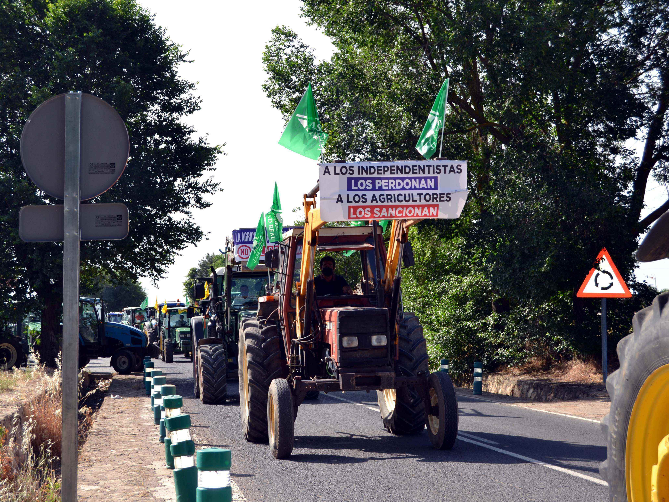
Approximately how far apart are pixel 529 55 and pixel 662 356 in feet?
47.0

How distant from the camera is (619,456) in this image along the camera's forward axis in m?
3.25

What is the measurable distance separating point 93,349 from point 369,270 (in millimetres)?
16828

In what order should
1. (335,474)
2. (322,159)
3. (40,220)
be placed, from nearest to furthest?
(40,220)
(335,474)
(322,159)

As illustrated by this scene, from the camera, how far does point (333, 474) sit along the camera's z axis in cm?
735

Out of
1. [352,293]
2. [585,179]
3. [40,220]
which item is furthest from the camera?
[585,179]

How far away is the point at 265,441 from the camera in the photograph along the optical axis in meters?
9.44

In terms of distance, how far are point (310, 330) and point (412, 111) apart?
10523 millimetres

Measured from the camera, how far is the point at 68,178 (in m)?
4.48

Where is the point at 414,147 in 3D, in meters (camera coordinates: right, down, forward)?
(2.13, -2.74, 18.95)

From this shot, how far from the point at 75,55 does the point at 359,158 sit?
30.1ft

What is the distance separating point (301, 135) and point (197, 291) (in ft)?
29.1

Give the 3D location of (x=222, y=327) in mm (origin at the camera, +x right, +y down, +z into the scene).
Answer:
(-2537, 1723, 16157)

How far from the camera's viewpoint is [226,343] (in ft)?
52.2

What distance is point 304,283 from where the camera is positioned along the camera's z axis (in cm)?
897

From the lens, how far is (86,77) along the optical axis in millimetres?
21612

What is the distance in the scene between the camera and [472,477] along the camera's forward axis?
6931mm

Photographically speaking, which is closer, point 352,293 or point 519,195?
point 352,293

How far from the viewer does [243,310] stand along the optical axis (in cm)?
1573

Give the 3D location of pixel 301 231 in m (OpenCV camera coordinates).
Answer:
(-0.43, -0.25, 9.32)

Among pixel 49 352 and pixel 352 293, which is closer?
pixel 352 293

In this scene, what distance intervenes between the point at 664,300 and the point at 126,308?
70.1 meters
